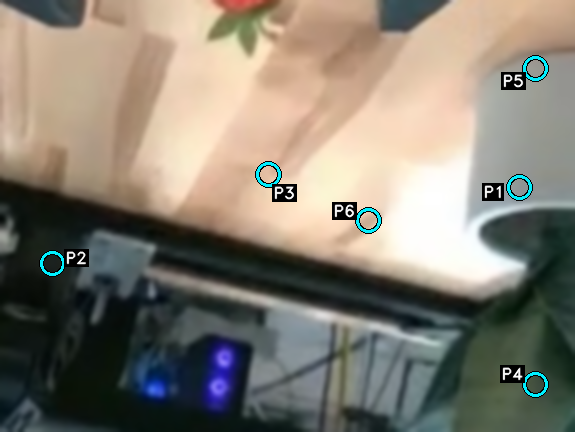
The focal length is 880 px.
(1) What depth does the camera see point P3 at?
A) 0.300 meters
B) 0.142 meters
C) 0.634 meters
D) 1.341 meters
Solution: C
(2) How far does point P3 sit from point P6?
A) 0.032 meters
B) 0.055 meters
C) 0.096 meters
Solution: C
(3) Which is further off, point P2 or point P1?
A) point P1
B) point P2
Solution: B
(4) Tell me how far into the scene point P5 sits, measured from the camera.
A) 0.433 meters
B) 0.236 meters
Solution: A
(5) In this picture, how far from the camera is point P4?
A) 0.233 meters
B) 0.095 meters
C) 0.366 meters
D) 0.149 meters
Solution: C
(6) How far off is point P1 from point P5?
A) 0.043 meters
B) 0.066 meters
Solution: B
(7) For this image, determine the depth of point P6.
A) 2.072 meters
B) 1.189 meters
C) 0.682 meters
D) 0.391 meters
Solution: C
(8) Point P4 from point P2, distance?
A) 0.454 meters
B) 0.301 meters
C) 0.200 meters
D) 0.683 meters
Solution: A
